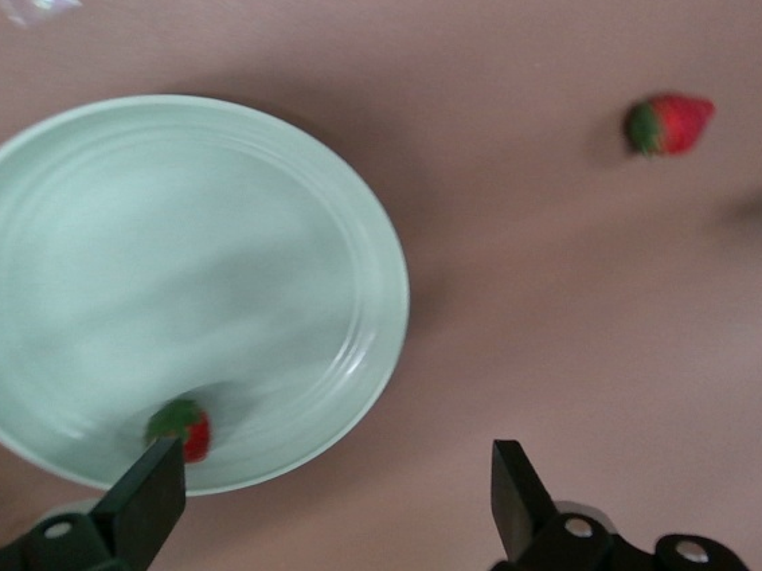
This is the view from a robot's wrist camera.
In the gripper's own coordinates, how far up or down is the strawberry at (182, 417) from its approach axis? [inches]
1.0 in down

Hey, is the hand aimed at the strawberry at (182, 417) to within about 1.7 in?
No

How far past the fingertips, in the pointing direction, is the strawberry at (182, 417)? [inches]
Approximately 3.6 in

